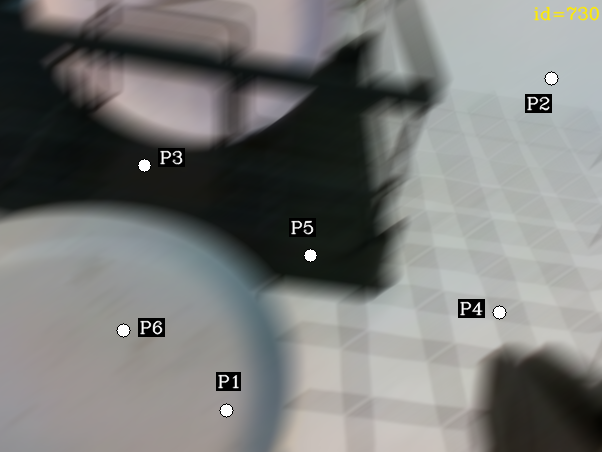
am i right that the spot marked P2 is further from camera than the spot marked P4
yes
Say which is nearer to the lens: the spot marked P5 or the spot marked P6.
the spot marked P6
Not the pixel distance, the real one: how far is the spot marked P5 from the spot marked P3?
0.124 m
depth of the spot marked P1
0.239 m
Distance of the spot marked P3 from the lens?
0.349 m
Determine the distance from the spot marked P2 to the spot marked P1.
0.429 m
